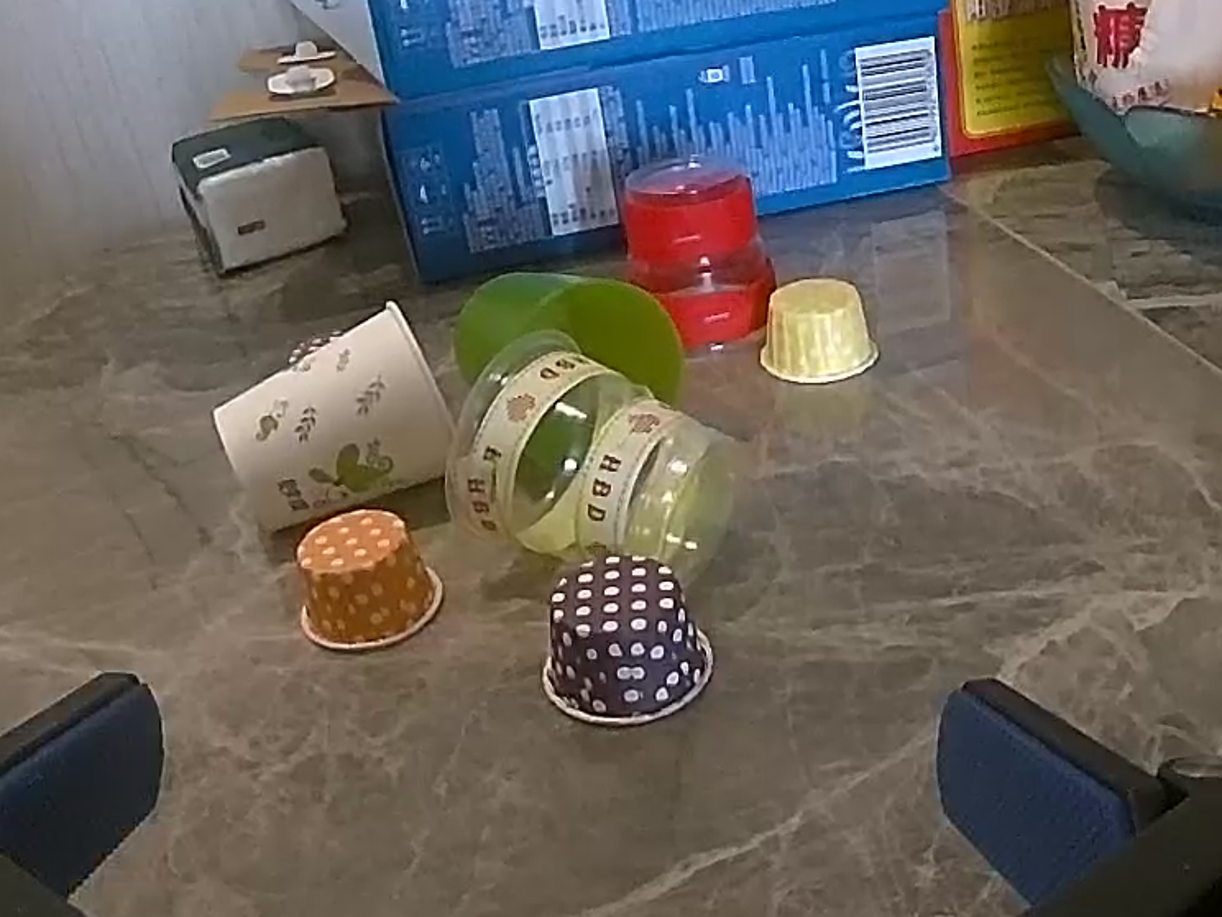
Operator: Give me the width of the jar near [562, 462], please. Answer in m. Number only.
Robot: 0.062
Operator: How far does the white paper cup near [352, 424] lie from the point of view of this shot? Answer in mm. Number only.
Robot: 446
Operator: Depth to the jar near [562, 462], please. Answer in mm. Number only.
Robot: 386
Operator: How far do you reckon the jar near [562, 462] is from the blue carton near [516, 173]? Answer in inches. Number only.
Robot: 12.0
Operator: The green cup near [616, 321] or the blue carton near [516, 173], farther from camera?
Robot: blue carton
